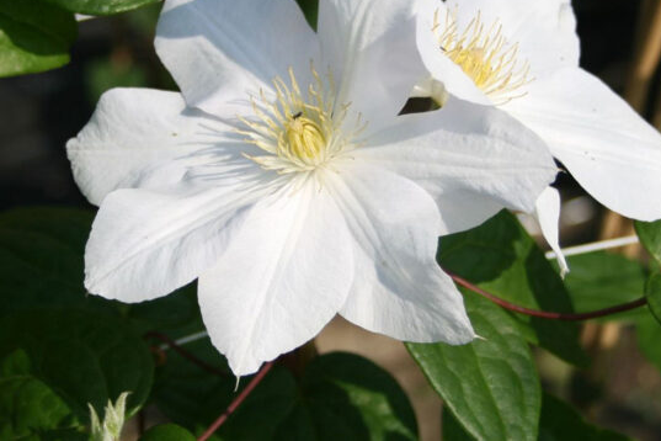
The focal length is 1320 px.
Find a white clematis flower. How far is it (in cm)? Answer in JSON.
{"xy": [297, 166], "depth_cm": 37.7}
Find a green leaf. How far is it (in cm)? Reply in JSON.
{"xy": [515, 279], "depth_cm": 41.1}
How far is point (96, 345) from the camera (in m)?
0.39
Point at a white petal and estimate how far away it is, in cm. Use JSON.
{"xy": [611, 147], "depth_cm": 37.9}
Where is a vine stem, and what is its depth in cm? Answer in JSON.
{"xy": [548, 313], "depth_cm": 40.4}
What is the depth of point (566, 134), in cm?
38.2
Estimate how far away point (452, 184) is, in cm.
35.1
